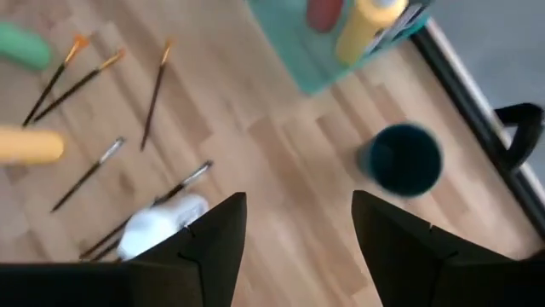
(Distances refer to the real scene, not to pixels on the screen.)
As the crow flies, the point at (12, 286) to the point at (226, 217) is 5 cm.
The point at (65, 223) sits 41 cm from the camera.
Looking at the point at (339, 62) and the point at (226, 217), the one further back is the point at (339, 62).
